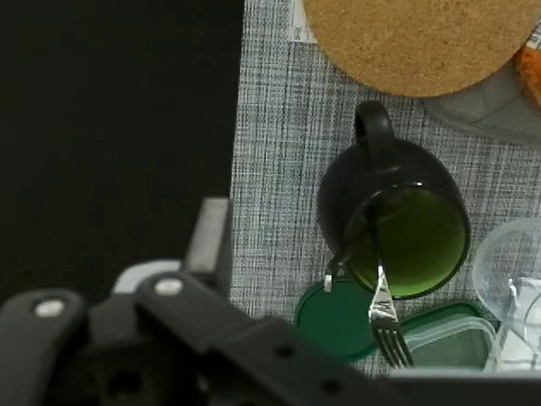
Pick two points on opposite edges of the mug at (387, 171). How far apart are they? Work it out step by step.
Real size ≈ 13.6 cm
Edge pixels: (379, 103), (402, 298)
Size in the image = √((402 − 379)² + (298 − 103)²) = 196 px
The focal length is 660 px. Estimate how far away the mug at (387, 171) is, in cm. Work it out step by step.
Depth = focal length × real size / size in the image = 660 × 13.6 / 196 = 45.8 cm
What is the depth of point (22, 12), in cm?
47.2
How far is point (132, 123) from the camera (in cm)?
50.6
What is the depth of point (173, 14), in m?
0.481
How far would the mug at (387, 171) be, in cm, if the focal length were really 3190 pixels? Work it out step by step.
Depth = focal length × real size / size in the image = 3190 × 13.6 / 196 = 221.3 cm
